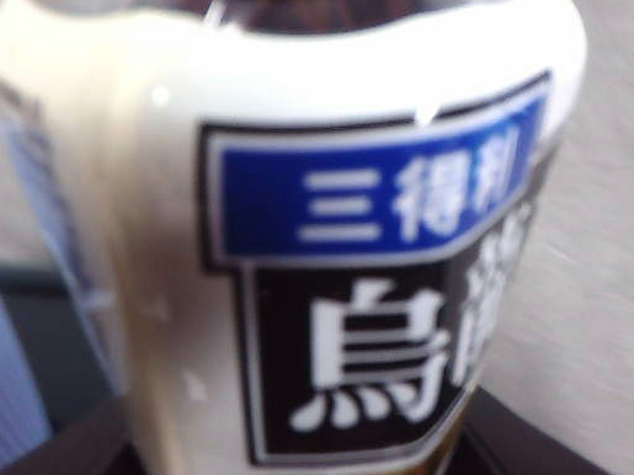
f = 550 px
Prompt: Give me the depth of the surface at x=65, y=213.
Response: ~5.9 cm

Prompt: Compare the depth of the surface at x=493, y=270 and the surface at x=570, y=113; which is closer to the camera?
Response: the surface at x=493, y=270

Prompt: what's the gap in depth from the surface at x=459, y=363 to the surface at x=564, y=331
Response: ~16.3 cm

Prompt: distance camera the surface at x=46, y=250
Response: ~26.4 cm

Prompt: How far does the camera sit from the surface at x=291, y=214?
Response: ~5.0 cm

